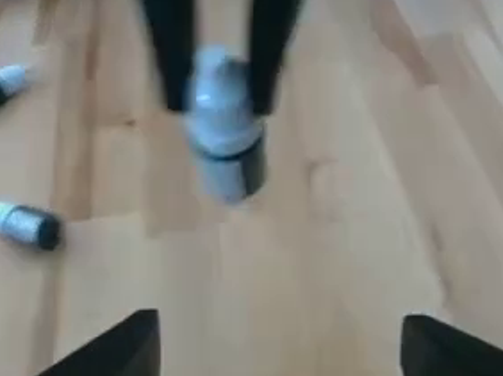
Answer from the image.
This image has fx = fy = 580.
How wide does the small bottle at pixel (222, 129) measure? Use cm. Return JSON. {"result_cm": 1.4}
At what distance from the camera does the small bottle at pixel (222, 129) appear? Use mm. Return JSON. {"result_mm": 122}
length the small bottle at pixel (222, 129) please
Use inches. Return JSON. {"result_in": 1.4}
